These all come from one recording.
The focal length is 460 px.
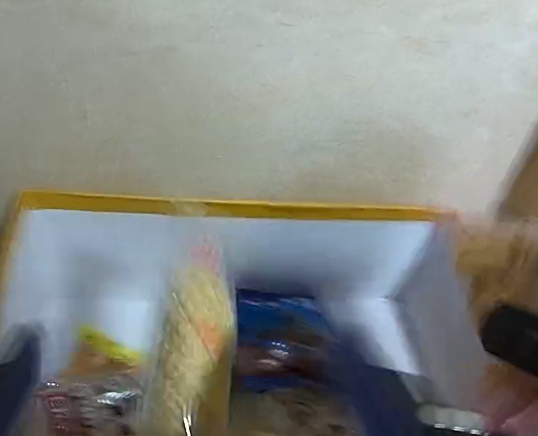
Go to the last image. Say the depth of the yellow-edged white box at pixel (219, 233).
31.5cm.
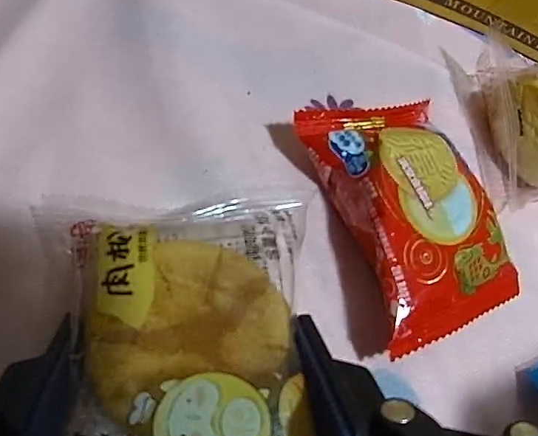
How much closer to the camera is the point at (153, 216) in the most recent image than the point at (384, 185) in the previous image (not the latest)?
20.0cm.
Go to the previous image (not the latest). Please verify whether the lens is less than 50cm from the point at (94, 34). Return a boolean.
True
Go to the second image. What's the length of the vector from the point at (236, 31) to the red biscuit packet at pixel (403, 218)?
10.7cm.
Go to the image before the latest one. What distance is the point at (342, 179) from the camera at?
32.5cm.
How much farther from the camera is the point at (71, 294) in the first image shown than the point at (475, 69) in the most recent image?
12.0cm.
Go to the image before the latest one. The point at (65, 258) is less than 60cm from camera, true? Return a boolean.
True
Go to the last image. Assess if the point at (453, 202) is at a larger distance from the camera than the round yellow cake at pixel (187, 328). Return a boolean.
True
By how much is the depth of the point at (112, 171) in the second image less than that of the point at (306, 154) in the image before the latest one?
16.2cm.
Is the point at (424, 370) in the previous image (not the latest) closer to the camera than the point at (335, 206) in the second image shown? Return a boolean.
False
